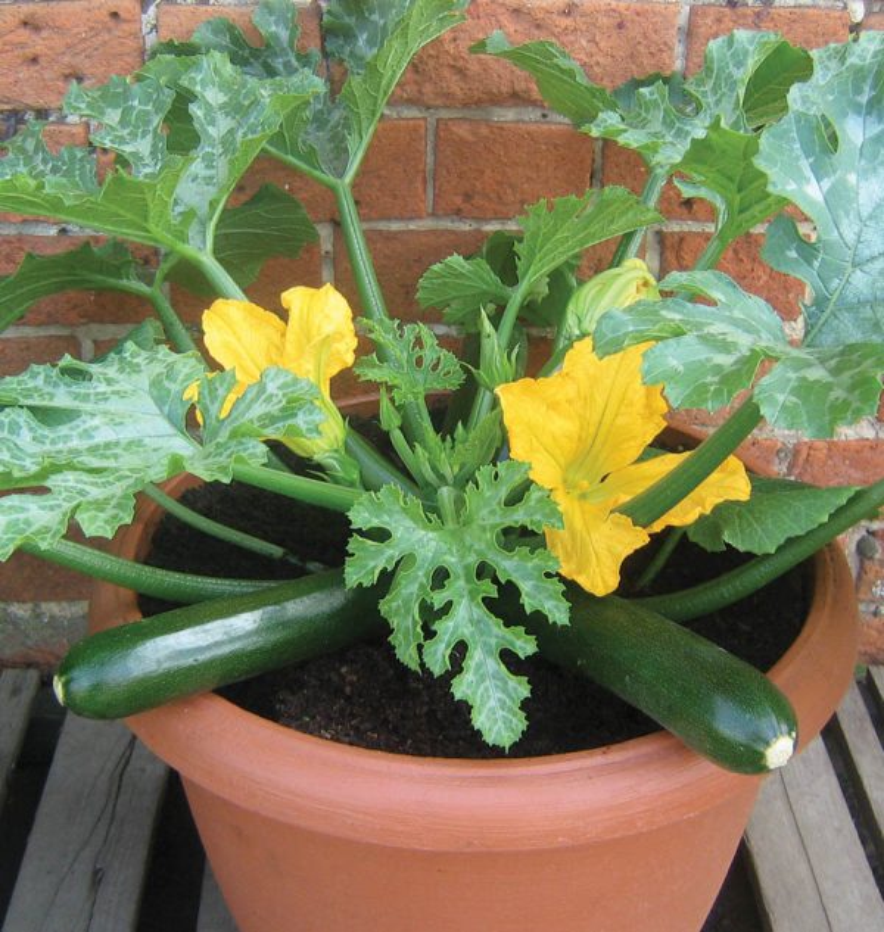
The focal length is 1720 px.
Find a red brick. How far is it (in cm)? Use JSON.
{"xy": [373, 183], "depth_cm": 116.6}
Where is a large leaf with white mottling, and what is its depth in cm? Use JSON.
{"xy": [461, 585], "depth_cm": 85.9}
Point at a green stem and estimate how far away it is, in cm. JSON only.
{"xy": [145, 573], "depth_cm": 94.9}
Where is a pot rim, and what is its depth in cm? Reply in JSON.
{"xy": [473, 784], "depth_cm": 84.8}
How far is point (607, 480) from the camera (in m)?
0.94
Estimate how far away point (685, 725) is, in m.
0.85
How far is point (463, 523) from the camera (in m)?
0.89
